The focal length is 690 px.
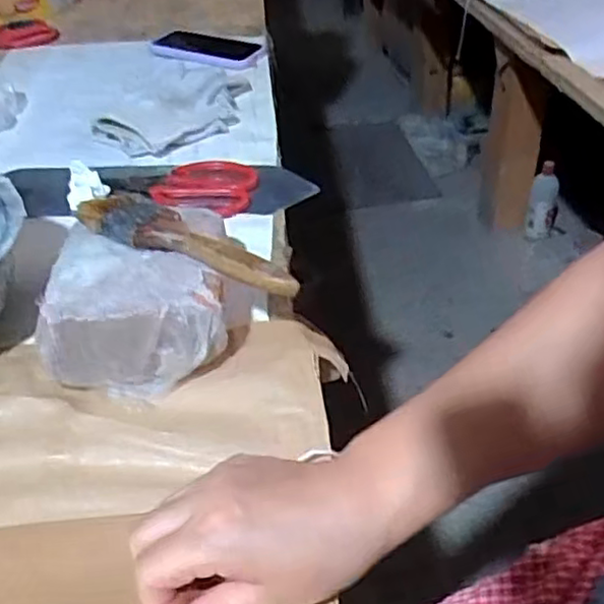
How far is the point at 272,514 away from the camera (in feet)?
0.98

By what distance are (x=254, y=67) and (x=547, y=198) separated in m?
0.97

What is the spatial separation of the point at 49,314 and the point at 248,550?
21.6cm

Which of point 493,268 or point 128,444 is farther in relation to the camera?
point 493,268

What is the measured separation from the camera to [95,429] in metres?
0.42

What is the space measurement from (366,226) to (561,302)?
1.52 m

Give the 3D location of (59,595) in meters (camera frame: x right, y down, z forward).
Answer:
(-0.115, 0.139, 0.328)

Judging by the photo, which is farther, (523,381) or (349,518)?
(523,381)

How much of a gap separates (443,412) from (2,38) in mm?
1064

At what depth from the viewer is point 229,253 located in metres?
0.45

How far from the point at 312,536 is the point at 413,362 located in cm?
142.3

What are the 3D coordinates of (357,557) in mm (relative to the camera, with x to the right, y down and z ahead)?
(25, 113, 304)

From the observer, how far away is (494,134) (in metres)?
1.56

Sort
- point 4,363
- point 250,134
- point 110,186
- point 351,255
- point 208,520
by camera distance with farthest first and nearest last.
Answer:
point 351,255, point 250,134, point 110,186, point 4,363, point 208,520

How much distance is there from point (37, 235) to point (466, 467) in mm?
456

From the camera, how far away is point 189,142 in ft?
2.46

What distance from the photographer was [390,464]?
1.053ft

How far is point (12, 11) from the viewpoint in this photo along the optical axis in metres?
1.15

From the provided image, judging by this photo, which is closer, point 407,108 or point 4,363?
point 4,363

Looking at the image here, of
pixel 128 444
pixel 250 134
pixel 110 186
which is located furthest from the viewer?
pixel 250 134

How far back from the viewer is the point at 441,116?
2210 mm

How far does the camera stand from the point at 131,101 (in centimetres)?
77.4

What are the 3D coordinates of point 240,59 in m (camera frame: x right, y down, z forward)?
(-0.084, -0.333, 0.945)
